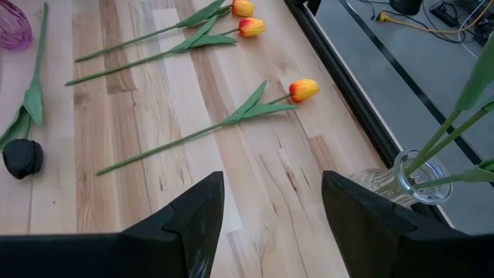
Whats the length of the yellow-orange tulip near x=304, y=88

0.044 meters

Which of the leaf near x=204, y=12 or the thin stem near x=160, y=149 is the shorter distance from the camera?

the thin stem

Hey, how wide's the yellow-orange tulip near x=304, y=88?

0.029 meters

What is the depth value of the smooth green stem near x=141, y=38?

0.419 meters

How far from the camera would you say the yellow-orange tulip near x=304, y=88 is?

0.377 meters

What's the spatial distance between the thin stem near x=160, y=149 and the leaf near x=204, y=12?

0.282 meters

